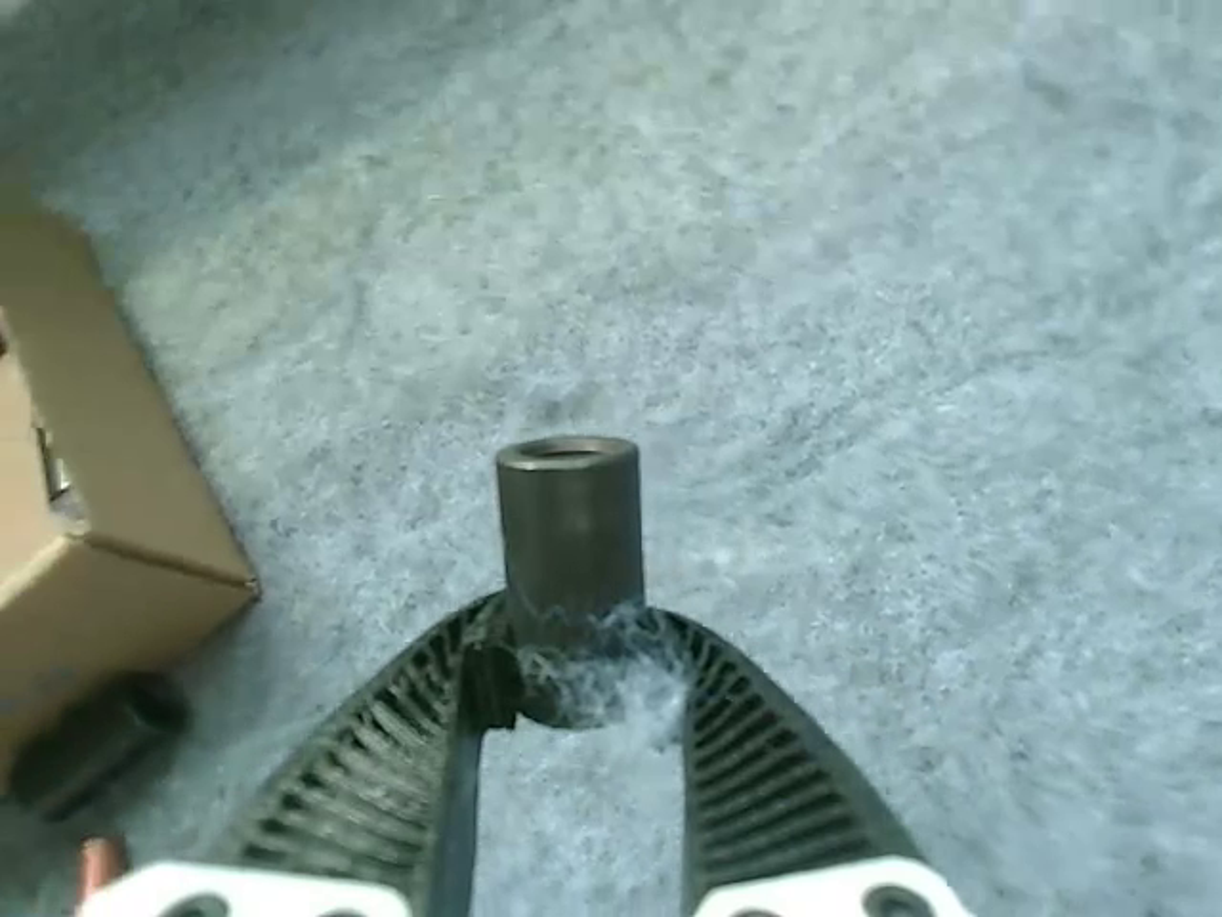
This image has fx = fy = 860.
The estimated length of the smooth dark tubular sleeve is 3 centimeters.
